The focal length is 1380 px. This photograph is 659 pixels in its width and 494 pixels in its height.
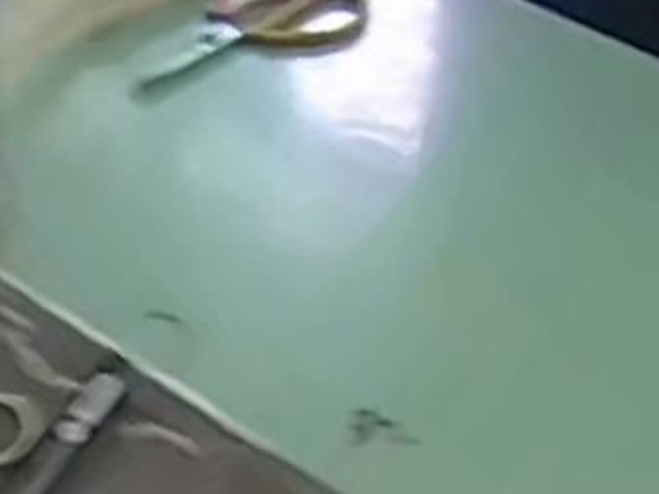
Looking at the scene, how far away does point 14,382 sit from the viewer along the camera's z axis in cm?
63.3

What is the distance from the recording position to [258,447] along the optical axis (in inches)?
23.65

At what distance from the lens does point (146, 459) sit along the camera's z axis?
59.6cm

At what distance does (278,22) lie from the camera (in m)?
0.97

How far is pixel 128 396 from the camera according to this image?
62.0 centimetres
